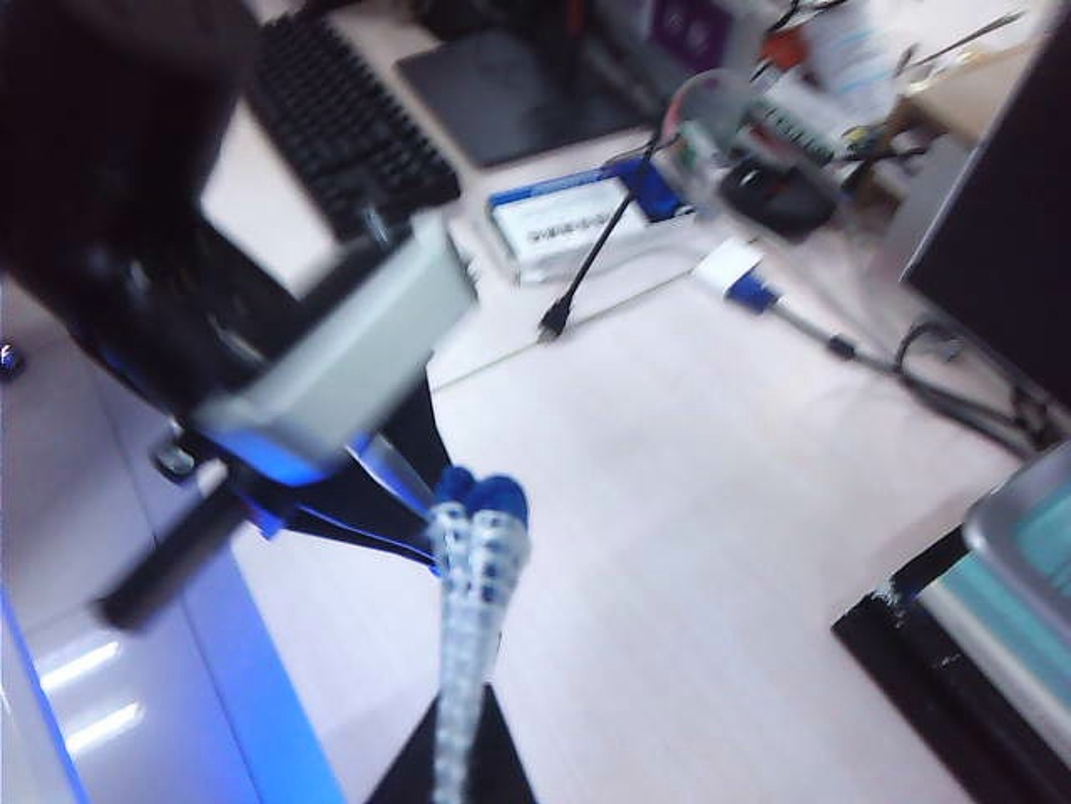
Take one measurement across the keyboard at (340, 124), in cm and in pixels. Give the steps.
Physical size: about 13.3 cm
Edges: (287, 160), (389, 92)
Size in pixels = sqrt((389 - 287)^2 + (160 - 92)^2) = 123 px
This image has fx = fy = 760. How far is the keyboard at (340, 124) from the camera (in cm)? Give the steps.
Distance = focal length * physical size / size in pixels = 760 * 13.3 / 123 = 82.2 cm
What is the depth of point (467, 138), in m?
0.826
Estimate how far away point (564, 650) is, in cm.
51.0
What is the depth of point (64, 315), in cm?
24.0
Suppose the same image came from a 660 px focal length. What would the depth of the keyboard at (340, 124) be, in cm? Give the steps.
Distance = focal length * physical size / size in pixels = 660 * 13.3 / 123 = 71.4 cm
